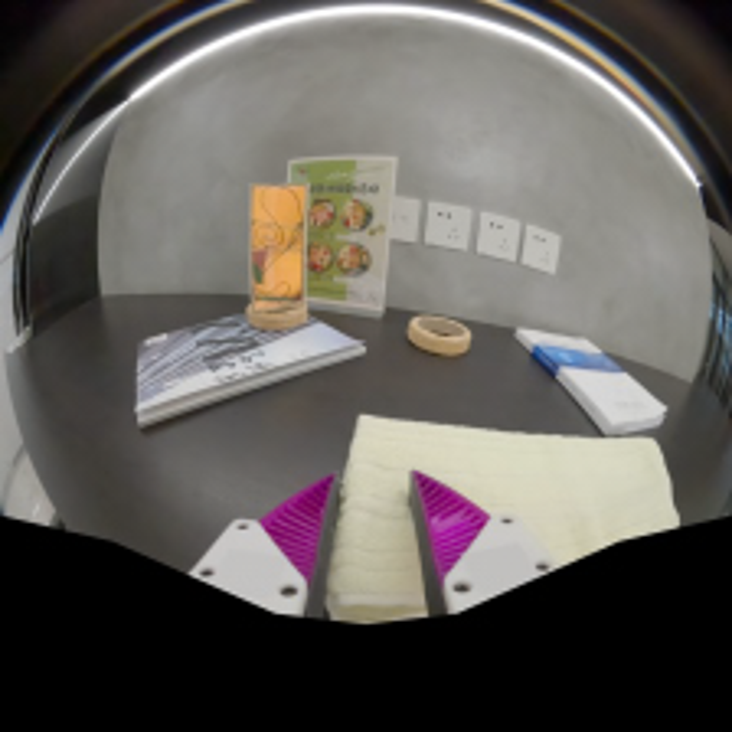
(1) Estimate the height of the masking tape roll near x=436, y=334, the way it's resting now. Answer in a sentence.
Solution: I'd say 2.9 cm.
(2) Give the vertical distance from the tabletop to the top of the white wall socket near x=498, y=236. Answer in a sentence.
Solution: It reaches 22.8 cm.
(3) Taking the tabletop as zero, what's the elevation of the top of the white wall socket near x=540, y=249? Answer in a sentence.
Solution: It reaches 22.4 cm.
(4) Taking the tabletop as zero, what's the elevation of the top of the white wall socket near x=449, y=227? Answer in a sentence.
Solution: Its top is 22.7 cm up.
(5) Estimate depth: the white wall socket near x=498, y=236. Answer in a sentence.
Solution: That's 48.2 cm.
